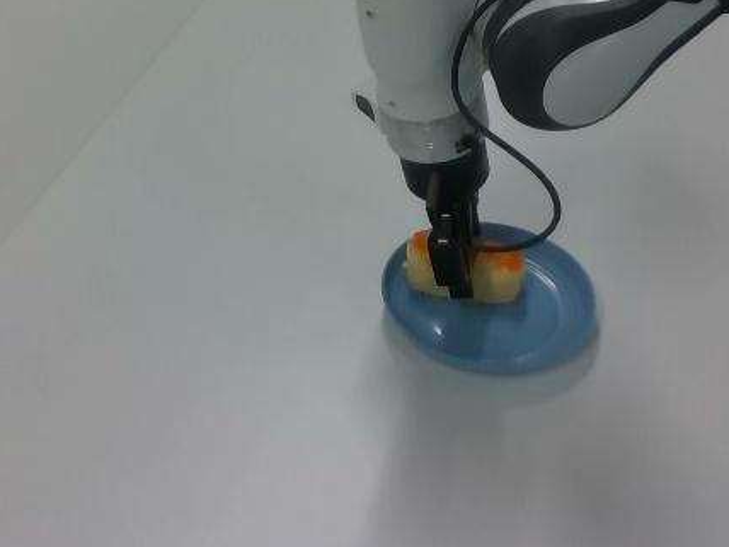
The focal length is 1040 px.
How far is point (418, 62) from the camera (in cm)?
78.4
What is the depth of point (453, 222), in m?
0.898
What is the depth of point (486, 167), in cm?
89.1
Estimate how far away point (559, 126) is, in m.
0.737
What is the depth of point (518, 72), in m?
0.721
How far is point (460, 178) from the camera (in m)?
0.871
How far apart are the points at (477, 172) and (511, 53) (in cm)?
17.6
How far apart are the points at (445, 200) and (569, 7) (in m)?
0.228
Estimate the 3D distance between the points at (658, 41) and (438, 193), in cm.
23.6
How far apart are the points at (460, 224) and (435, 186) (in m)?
0.054
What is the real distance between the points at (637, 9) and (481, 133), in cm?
18.7
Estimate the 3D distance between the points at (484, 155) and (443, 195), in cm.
4.8
